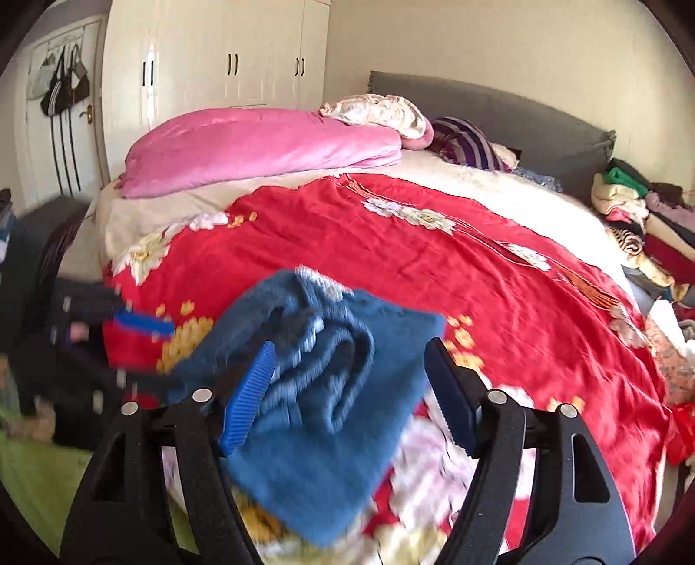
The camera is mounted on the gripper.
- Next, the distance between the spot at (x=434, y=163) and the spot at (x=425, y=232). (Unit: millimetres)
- 945 millimetres
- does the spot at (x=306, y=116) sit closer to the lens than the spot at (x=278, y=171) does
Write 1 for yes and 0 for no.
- 0
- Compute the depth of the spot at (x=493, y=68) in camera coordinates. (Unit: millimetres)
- 1437 millimetres
